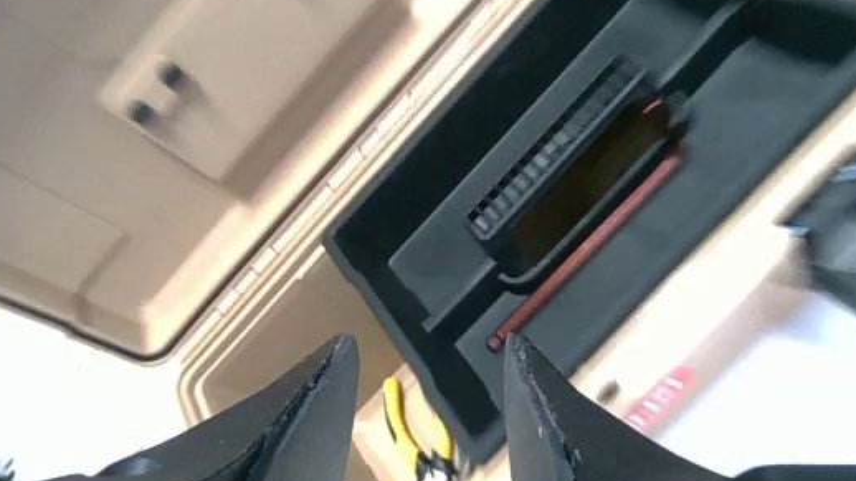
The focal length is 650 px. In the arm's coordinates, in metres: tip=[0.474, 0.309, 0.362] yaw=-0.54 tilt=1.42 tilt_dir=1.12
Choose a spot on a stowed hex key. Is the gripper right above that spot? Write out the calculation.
Stowed hex key: at (584, 258)
Where the gripper would land: (634, 479)
Offset right in the picture ≈ -0.022 m
Offset up in the picture ≈ 0.129 m
Picture right, in the arm's axes = (cos(yaw), sin(yaw)) = (cos(-0.54), sin(-0.54)) = (0.858, -0.514)
Picture up, in the arm's axes = (-sin(yaw), cos(yaw)) = (0.514, 0.858)
Move = offset right × picture right + offset up × picture up = -0.022 × (0.858, -0.514) + 0.129 × (0.514, 0.858) = (0.047, 0.122) m
Target = tip + move = (0.474, 0.309) + (0.047, 0.122) = (0.521, 0.431) m
Length of the move = √(0.047² + 0.122²) = 0.131 m
Lined up (within 0.02 m)? 0.131 ≥ 0.02, so no
